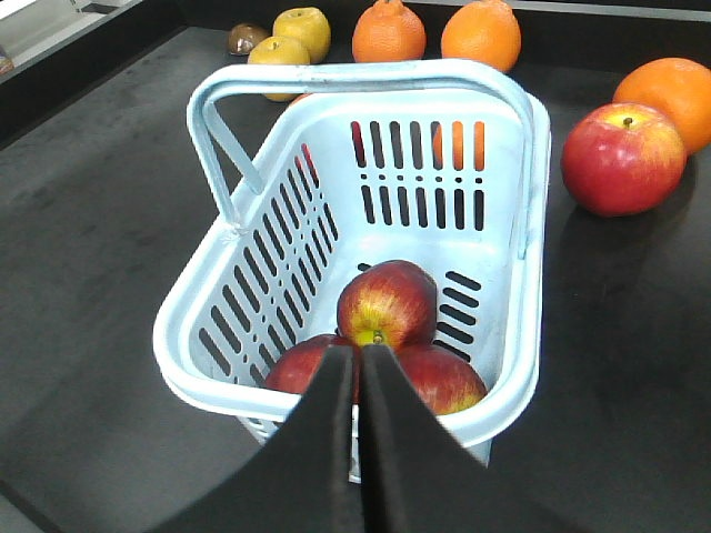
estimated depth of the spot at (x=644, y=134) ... 43.8 cm
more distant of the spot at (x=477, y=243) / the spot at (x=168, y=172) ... The spot at (x=168, y=172)
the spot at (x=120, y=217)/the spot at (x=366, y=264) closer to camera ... The spot at (x=366, y=264)
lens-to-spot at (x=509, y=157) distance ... 41.3 cm
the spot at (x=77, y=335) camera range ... 49.9 cm
